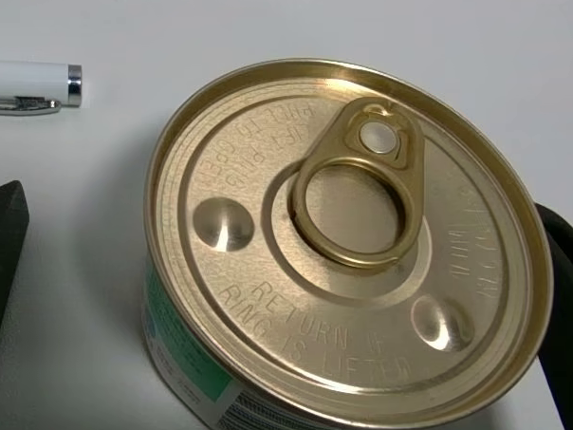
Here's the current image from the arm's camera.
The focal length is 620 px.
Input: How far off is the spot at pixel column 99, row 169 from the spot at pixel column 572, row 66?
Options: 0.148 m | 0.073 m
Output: 0.148 m
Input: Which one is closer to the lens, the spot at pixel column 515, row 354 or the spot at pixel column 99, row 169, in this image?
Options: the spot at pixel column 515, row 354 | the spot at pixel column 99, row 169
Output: the spot at pixel column 515, row 354
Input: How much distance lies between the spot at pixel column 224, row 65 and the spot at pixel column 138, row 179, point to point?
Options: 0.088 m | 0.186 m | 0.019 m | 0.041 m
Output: 0.041 m
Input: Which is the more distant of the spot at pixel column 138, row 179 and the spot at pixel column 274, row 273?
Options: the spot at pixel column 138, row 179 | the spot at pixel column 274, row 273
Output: the spot at pixel column 138, row 179
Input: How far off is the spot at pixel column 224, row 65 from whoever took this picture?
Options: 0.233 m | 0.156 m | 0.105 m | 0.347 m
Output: 0.156 m
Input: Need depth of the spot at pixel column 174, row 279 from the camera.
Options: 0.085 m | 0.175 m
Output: 0.085 m
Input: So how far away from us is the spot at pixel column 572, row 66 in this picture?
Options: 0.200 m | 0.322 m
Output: 0.200 m
